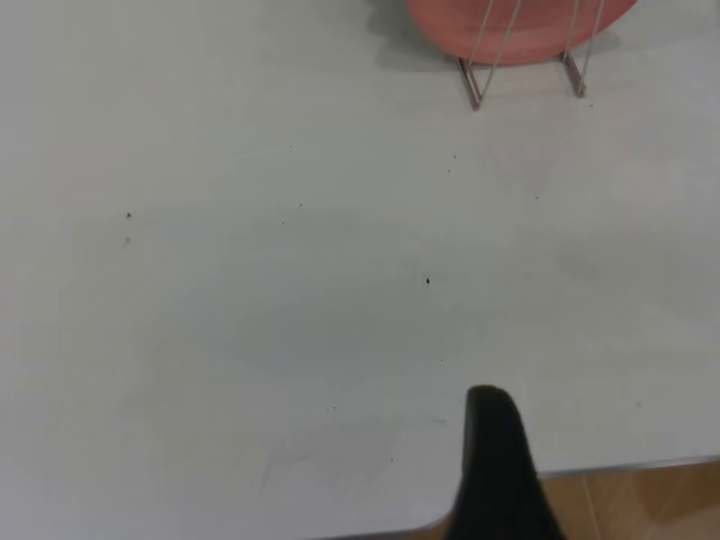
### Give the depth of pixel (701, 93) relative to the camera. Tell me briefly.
539 mm or so.

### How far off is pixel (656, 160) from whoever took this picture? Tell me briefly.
Around 510 mm.

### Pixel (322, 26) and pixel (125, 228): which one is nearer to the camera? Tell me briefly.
I'd say pixel (125, 228).

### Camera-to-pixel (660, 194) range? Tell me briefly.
I'd estimate 496 mm.

